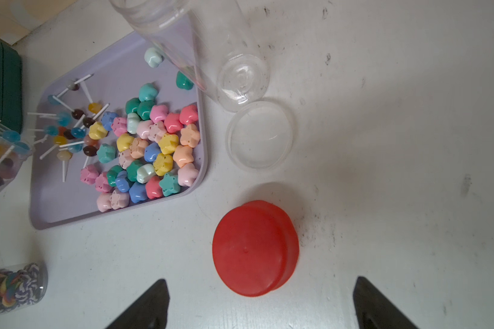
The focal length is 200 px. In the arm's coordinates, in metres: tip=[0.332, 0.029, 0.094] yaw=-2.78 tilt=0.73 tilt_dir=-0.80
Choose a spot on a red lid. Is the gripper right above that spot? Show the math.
Red lid: at (256, 242)
Spot straight below the gripper: (282, 266)
Error right in the image ~ -0.021 m
Error up in the image ~ 0.015 m
Image right, in the arm's axes = (cos(yaw), sin(yaw)) = (cos(-2.78), sin(-2.78)) = (-0.935, -0.354)
Image up, in the arm's axes = (-sin(yaw), cos(yaw)) = (0.354, -0.935)
Move = error right * image right + error up * image up = -0.021 * (-0.935, -0.354) + 0.015 * (0.354, -0.935) = (0.025, -0.007) m
Goal = tip + move = (0.332, 0.029) + (0.025, -0.007) = (0.357, 0.022) m
Distance to move = sqrt(0.025**2 + (-0.007)**2) = 0.026 m
Lined up (within 0.02 m)? 0.026 >= 0.02, so no
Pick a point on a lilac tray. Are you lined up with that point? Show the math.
Lilac tray: at (63, 203)
Spot straight below the gripper: (282, 266)
Error right in the image ~ -0.325 m
Error up in the image ~ 0.049 m
Image right, in the arm's axes = (cos(yaw), sin(yaw)) = (cos(-2.78), sin(-2.78)) = (-0.935, -0.354)
Image up, in the arm's axes = (-sin(yaw), cos(yaw)) = (0.354, -0.935)
Move = error right * image right + error up * image up = -0.325 * (-0.935, -0.354) + 0.049 * (0.354, -0.935) = (0.321, 0.069) m
Goal = tip + move = (0.332, 0.029) + (0.321, 0.069) = (0.653, 0.098) m
Distance to move = sqrt(0.321**2 + 0.069**2) = 0.328 m
Lined up (within 0.02 m)? 0.328 >= 0.02, so no
